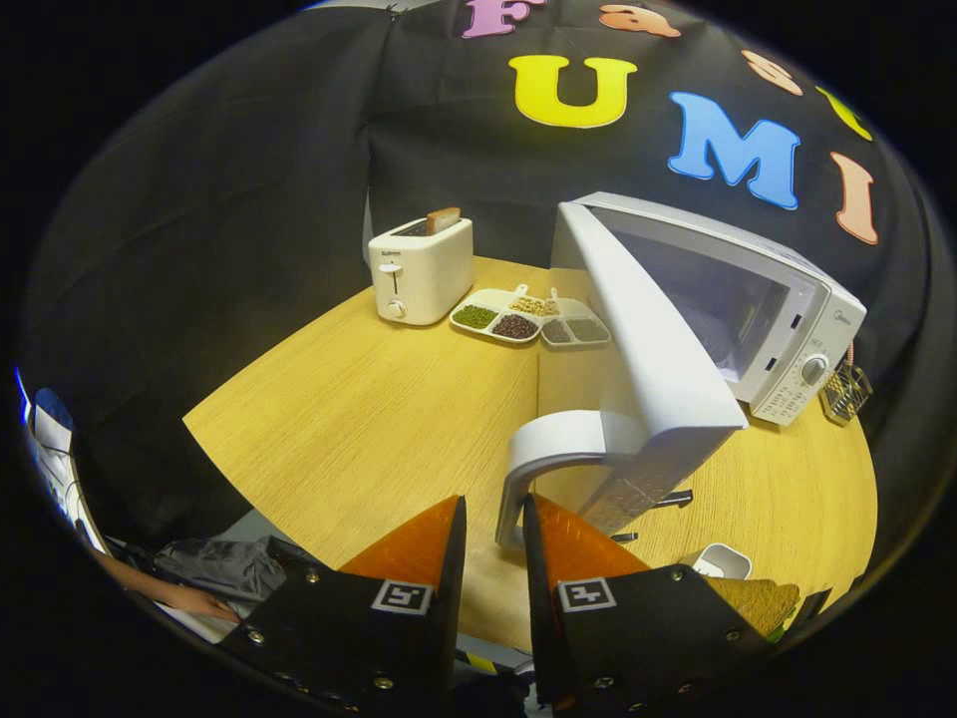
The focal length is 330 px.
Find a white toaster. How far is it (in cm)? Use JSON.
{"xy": [423, 265], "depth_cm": 44.7}
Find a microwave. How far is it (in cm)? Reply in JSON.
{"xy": [773, 317], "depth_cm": 29.5}
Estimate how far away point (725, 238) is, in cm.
25.9
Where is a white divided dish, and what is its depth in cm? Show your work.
Pixel: (493, 300)
Edges: (451, 323), (528, 313)
Span in pixels = sqrt((528 - 451)^2 + (323 - 313)^2) = 78 px
True span: about 13.3 cm
Depth = focal length * true span / span in pixels = 330 * 13.3 / 78 = 56.3 cm
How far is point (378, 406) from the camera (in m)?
0.380
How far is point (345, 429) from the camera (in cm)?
34.8
